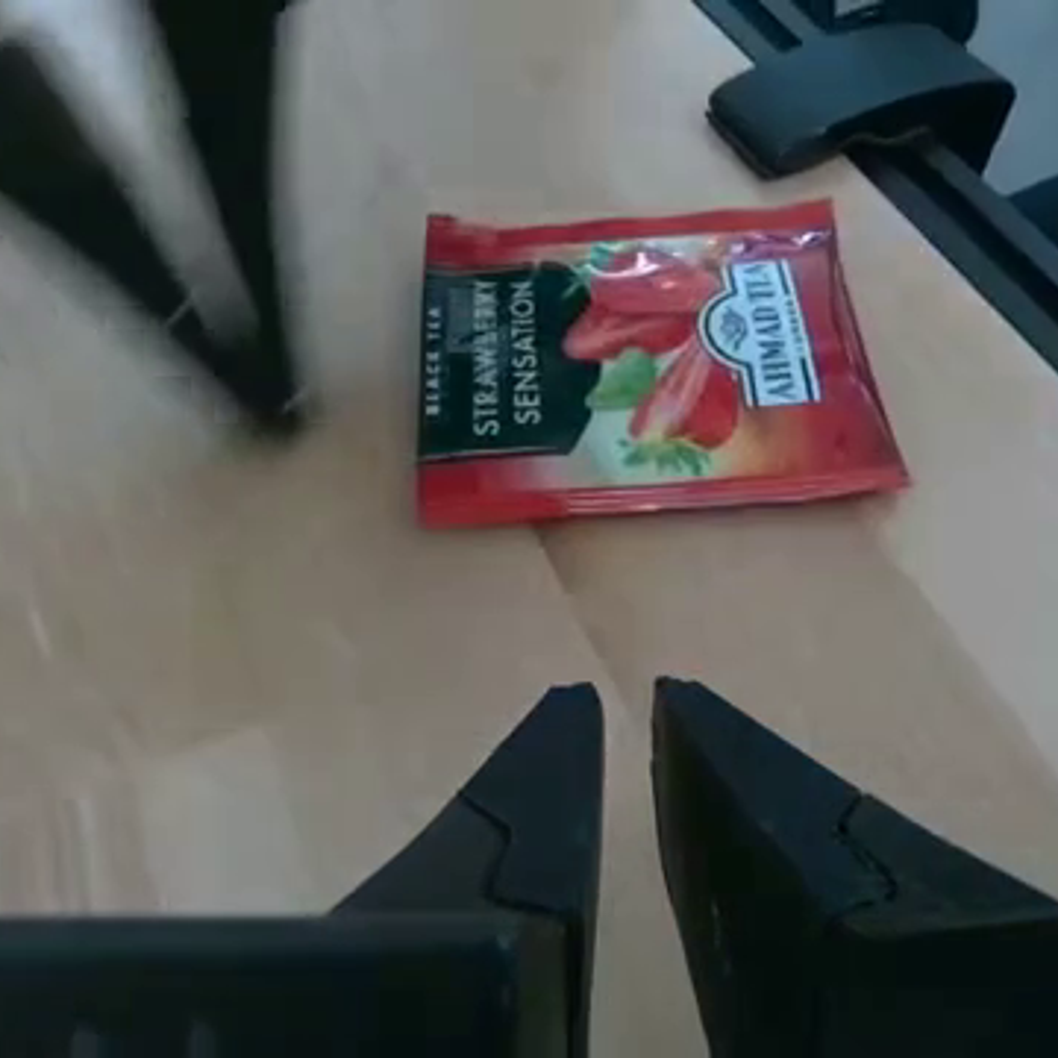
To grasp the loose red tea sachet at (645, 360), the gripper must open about 76 mm.
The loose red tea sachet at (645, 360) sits 167 mm from the camera.
